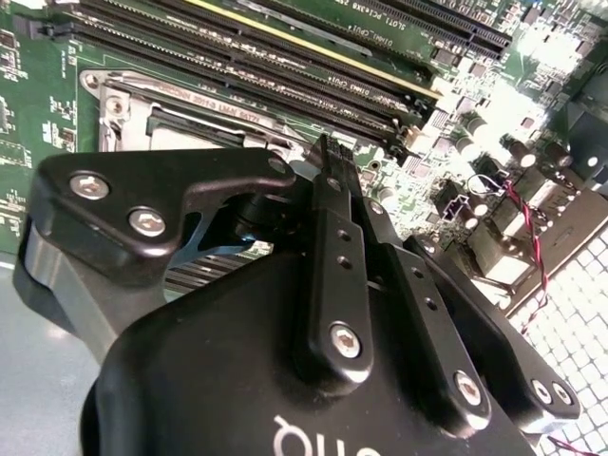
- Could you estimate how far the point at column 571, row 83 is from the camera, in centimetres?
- 15.3 cm.
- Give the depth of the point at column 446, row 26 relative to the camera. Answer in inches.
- 5.3 in.
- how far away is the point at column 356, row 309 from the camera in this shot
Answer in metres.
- 0.076 m.
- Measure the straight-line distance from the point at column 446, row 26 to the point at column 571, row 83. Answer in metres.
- 0.063 m.
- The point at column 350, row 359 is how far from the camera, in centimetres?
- 6.5 cm.
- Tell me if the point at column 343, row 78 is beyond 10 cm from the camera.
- Yep.
